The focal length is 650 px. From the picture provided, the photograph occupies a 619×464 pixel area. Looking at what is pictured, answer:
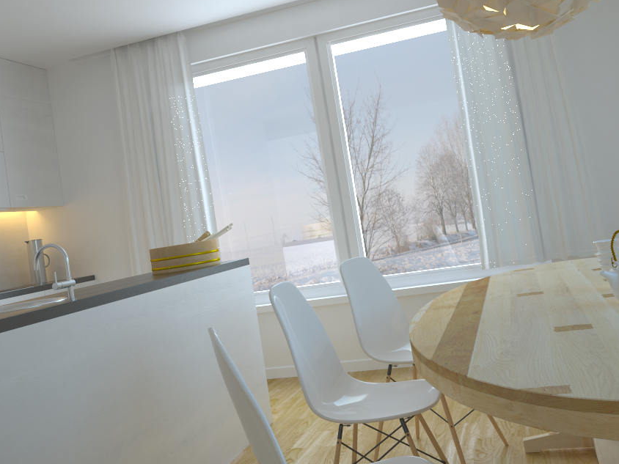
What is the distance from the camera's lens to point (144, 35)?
4.87m

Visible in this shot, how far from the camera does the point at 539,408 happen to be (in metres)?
1.19

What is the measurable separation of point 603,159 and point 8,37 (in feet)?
13.5

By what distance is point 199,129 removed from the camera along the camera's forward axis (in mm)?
4965

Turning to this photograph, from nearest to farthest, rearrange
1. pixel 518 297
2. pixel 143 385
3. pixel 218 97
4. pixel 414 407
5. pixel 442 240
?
pixel 414 407
pixel 518 297
pixel 143 385
pixel 442 240
pixel 218 97

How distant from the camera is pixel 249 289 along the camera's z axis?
12.3 ft

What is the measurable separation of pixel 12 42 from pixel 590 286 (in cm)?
417

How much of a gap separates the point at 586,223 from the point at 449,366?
3059 mm

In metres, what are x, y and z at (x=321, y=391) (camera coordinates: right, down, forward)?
(0.04, 0.54, 2.27)

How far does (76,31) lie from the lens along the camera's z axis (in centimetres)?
455

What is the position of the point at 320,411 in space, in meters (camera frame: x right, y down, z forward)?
(0.04, 0.57, 2.10)

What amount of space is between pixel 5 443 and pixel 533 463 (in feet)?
6.41

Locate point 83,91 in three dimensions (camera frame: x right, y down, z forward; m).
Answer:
(-1.86, -1.16, 5.28)

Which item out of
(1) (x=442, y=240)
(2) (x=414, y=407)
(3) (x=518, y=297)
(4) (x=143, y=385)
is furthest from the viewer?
(1) (x=442, y=240)

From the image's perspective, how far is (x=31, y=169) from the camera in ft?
16.6

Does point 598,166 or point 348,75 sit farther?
point 348,75

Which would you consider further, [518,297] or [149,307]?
[149,307]

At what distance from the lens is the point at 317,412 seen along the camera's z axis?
207 centimetres

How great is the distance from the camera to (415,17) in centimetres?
450

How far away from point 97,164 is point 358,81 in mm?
2228

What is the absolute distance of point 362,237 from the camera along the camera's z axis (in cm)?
475

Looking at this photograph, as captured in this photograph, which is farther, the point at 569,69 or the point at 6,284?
the point at 6,284

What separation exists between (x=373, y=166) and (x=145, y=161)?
1.79 m
